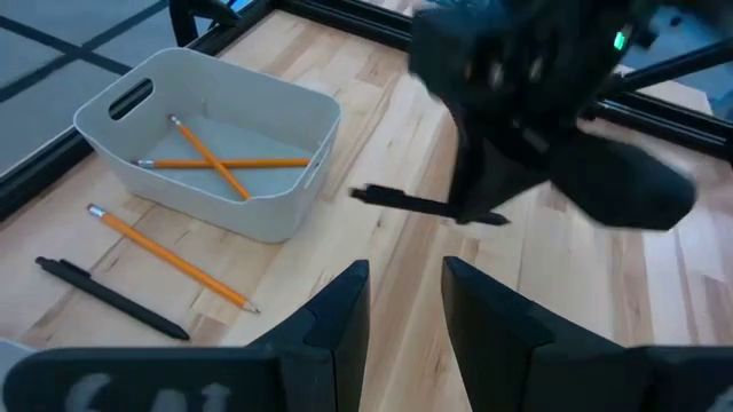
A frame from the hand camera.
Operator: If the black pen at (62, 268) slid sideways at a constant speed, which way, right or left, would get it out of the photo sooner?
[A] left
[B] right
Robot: A
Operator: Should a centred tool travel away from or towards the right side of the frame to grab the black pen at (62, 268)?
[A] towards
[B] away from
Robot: B
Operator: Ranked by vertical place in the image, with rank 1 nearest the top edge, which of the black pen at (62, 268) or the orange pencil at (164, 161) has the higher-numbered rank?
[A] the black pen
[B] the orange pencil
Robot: A
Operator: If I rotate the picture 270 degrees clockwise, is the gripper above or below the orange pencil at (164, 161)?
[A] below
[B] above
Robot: B
